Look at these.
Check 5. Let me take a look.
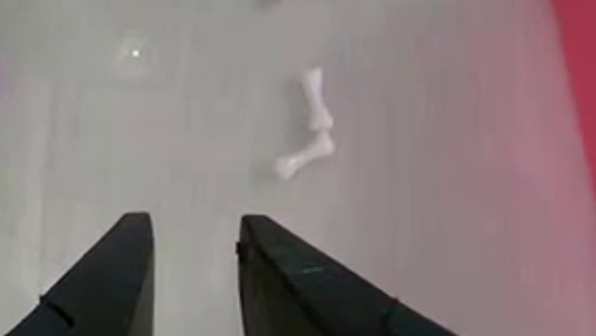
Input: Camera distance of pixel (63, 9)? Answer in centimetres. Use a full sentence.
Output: The distance from the camera to pixel (63, 9) is 26.0 centimeters.
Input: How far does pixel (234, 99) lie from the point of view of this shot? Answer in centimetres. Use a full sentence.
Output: The camera sees pixel (234, 99) at a depth of 26.2 centimeters.
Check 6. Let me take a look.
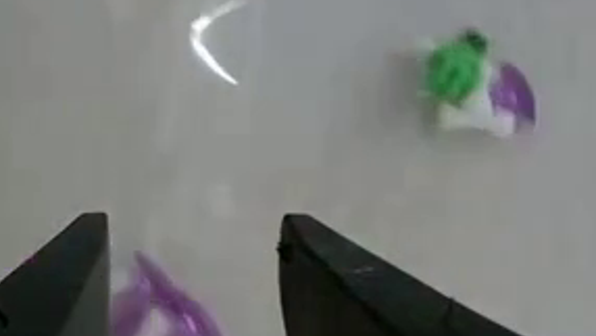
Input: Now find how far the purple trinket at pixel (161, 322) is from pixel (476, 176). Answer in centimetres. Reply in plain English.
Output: Straight-line distance, pixel (476, 176) to the purple trinket at pixel (161, 322): 11.5 centimeters.
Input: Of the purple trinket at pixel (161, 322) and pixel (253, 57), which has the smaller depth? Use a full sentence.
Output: Of pixel (253, 57) and the purple trinket at pixel (161, 322), the one nearer the lens is the purple trinket at pixel (161, 322).
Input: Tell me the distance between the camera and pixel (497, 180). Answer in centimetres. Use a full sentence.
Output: By my estimate, pixel (497, 180) is 24.4 centimeters from the camera.
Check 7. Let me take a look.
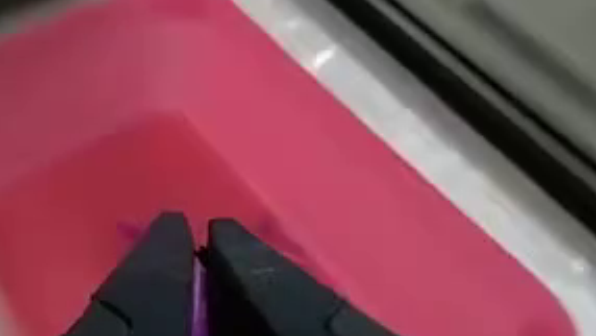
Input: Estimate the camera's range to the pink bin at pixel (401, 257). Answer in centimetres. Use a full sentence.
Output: Relative to the camera, the pink bin at pixel (401, 257) sits at a depth of 23.1 centimeters.
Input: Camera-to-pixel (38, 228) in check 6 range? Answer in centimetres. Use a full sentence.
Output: Along the camera's viewing axis, pixel (38, 228) in check 6 is 21.7 centimeters out.
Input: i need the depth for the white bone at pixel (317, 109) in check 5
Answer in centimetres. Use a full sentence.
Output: The distance from the camera to the white bone at pixel (317, 109) in check 5 is 26.4 centimeters.
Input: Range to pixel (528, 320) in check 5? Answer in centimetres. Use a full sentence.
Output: The range from the camera to pixel (528, 320) in check 5 is 26.0 centimeters.
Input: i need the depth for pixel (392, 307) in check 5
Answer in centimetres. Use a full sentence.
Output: Pixel (392, 307) in check 5 lies at roughly 7.9 centimeters from the camera.
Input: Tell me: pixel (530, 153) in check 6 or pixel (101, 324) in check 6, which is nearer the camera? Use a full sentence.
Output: Comparing how far pixel (530, 153) in check 6 and pixel (101, 324) in check 6 are from the camera, the nearer is pixel (101, 324) in check 6.
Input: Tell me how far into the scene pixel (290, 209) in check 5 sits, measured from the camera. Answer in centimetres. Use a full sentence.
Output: The camera's distance to pixel (290, 209) in check 5 comes out to 25.5 centimeters.
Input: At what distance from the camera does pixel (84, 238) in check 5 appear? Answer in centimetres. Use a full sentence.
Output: From the lens, pixel (84, 238) in check 5 is about 23.9 centimeters away.
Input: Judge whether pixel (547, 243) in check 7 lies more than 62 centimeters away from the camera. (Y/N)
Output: N
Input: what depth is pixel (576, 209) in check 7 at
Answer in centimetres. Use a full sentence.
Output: The distance from the camera to pixel (576, 209) in check 7 is 30.4 centimeters.
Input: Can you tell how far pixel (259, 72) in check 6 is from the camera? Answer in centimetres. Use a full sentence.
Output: Pixel (259, 72) in check 6 is at a depth of 25.5 centimeters.
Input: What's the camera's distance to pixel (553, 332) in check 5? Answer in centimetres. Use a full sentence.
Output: Pixel (553, 332) in check 5 sits 26.0 centimeters from the camera.
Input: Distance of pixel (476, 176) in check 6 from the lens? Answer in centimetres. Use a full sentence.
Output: The camera is separated from pixel (476, 176) in check 6 by 24.4 centimeters.
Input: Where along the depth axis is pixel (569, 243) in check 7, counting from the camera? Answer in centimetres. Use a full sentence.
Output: Seen from the camera, pixel (569, 243) in check 7 lies at a depth of 29.7 centimeters.
